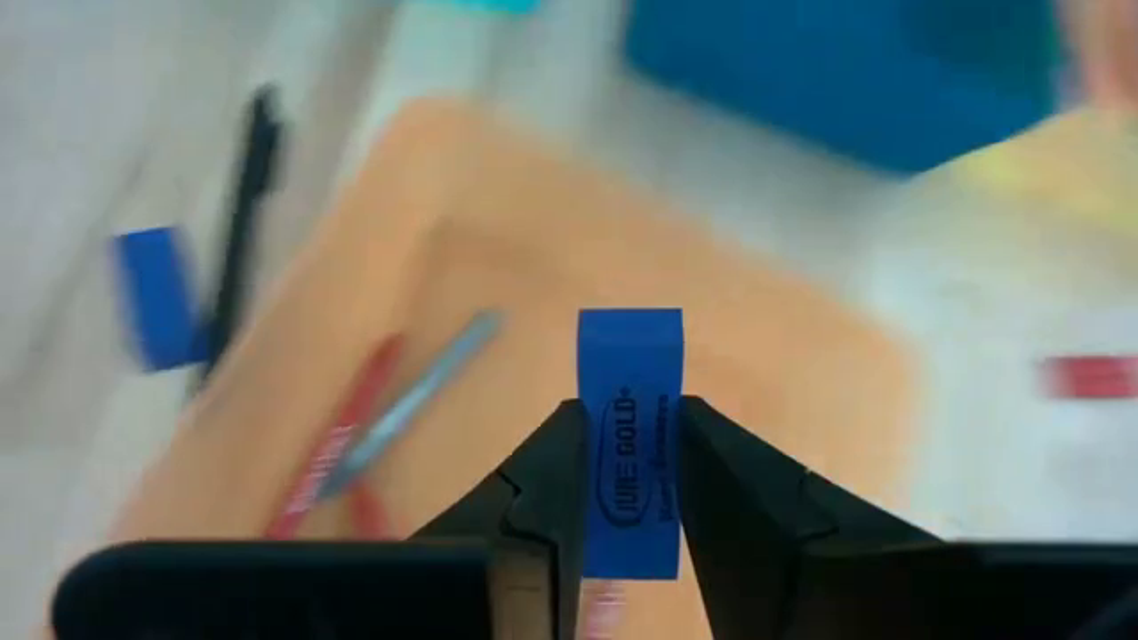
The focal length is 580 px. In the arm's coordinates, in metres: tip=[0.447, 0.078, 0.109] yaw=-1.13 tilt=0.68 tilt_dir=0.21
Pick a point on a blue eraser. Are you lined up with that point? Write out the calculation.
Blue eraser: at (632, 436)
Spot straight below the gripper: (626, 420)
Error right in the image ≈ -0.002 m
Error up in the image ≈ -0.004 m
Image right, in the arm's axes = (cos(yaw), sin(yaw)) = (cos(-1.13), sin(-1.13)) = (0.427, -0.904)
Image up, in the arm's axes = (-sin(yaw), cos(yaw)) = (0.904, 0.427)
Move = error right · image right + error up · image up = -0.002 · (0.427, -0.904) + (-0.004) · (0.904, 0.427) = (-0.004, 0.000) m
Target = tip + move = (0.447, 0.078) + (-0.004, 0.000) = (0.443, 0.078) m
Length of the move = √((-0.004)² + 0.000²) = 0.004 m
Lined up (within 0.02 m)? 0.004 < 0.02, so yes
